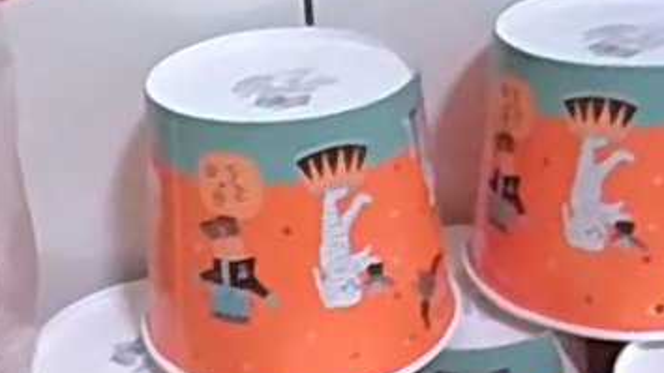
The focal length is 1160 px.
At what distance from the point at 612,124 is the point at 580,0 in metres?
0.115

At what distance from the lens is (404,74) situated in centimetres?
55.9

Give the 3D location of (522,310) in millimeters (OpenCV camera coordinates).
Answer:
(97, 63, 597)

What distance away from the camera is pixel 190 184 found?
0.525m

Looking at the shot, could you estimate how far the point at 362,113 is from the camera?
1.680 ft

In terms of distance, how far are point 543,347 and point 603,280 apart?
0.052 m

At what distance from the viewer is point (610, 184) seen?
1.812ft

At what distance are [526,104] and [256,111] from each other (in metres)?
0.132

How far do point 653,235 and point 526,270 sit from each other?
6.6 cm

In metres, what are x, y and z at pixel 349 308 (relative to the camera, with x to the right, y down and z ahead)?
(0.008, 0.056, 0.533)

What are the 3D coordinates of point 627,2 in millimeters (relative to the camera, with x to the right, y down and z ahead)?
(158, -98, 629)

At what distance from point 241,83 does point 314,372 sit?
0.480ft

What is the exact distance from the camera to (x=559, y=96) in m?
0.552

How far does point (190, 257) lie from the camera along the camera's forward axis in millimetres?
539

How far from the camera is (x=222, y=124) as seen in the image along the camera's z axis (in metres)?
0.506

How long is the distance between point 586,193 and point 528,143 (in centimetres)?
3.8

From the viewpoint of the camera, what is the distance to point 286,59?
1.960 feet

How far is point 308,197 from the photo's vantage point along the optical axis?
1.674ft
